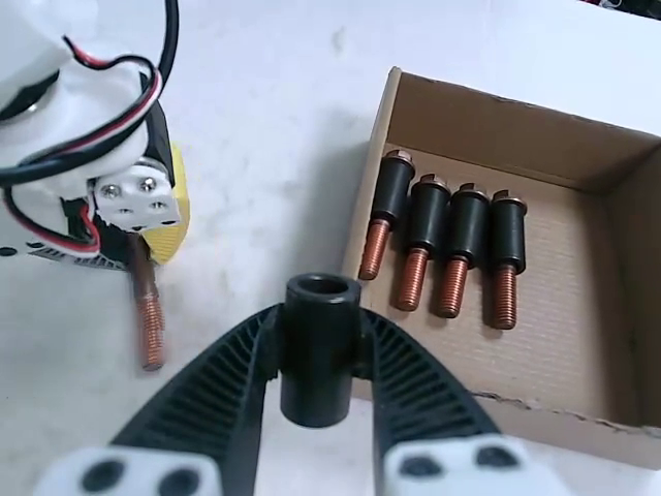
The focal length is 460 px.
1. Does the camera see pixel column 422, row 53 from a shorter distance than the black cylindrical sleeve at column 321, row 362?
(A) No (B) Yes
A
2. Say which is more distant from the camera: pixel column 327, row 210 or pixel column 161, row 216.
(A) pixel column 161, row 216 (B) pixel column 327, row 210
B
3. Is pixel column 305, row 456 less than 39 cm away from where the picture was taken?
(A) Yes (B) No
A
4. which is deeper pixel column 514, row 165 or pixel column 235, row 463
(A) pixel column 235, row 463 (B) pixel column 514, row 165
B
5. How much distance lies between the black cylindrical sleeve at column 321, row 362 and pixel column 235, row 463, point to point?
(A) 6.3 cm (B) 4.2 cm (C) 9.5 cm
B
